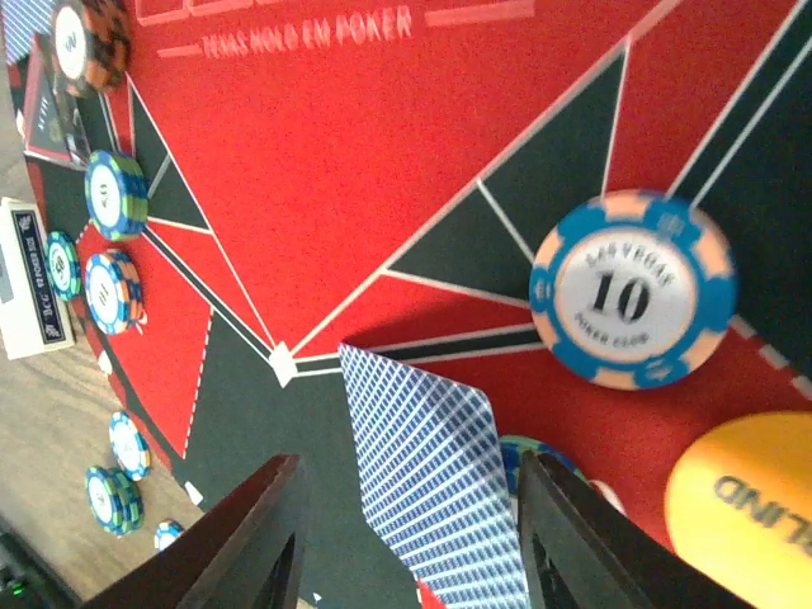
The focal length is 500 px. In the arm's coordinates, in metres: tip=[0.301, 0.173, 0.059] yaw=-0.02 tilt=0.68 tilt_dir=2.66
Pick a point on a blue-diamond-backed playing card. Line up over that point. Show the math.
Blue-diamond-backed playing card: at (435, 501)
Spot straight below the gripper: (478, 436)
Offset right in the image ~ -0.015 m
Offset up in the image ~ -0.025 m
Image right, in the arm's axes = (cos(yaw), sin(yaw)) = (cos(-0.02), sin(-0.02)) = (1.000, -0.020)
Image up, in the arm's axes = (-sin(yaw), cos(yaw)) = (0.020, 1.000)
Move = offset right * image right + offset up * image up = -0.015 * (1.000, -0.020) + (-0.025) * (0.020, 1.000) = (-0.015, -0.025) m
Goal = tip + move = (0.301, 0.173) + (-0.015, -0.025) = (0.286, 0.148) m
Distance to move = sqrt((-0.015)**2 + (-0.025)**2) = 0.029 m
Already lined up (within 0.02 m)? 0.029 >= 0.02, so no
